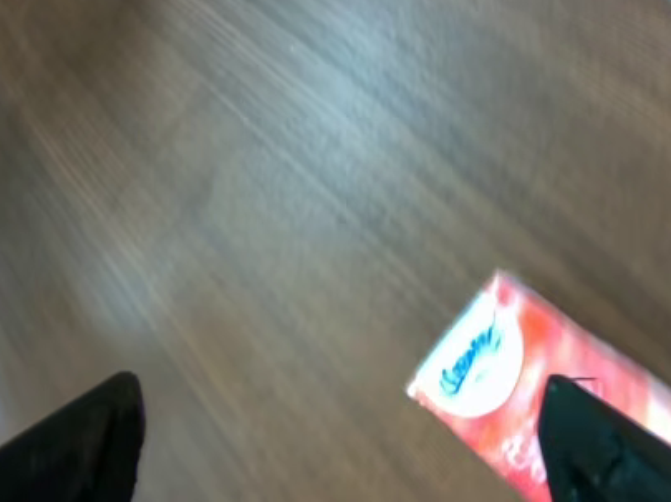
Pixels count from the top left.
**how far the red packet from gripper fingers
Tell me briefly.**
Distance from the claw tips to the red packet is estimated at 97 mm.

